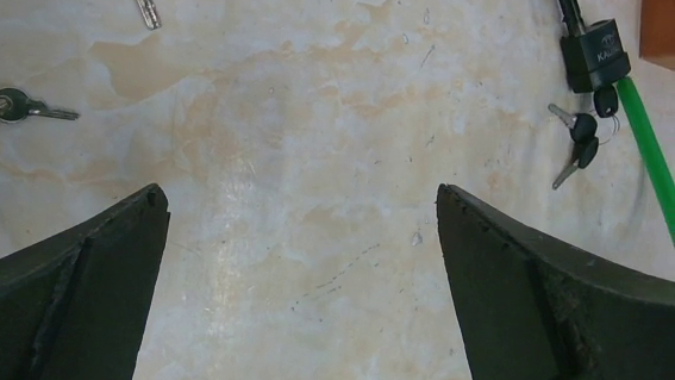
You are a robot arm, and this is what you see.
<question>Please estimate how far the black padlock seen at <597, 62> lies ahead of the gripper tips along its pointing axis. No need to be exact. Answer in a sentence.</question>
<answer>Moving straight along its axis, the tool tip reaches the level of the black padlock seen at <597, 62> after 20 cm.</answer>
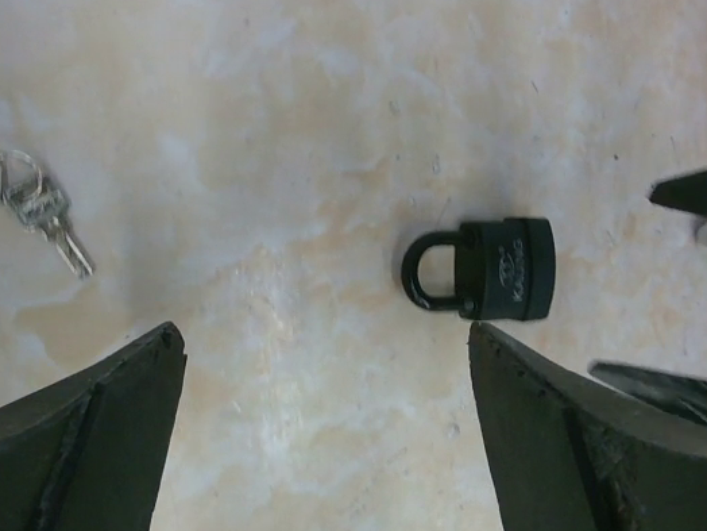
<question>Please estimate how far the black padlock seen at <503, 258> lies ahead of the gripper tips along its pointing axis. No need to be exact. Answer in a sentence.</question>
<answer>Moving straight along its axis, the tool tip reaches the level of the black padlock seen at <503, 258> after 10 cm.</answer>
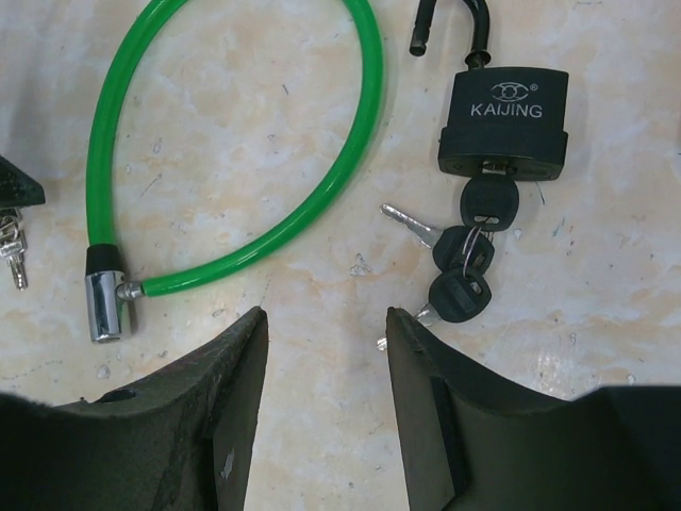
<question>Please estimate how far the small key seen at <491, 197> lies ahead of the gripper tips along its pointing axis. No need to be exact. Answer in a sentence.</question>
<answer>Moving straight along its axis, the tool tip reaches the level of the small key seen at <491, 197> after 7 cm.</answer>
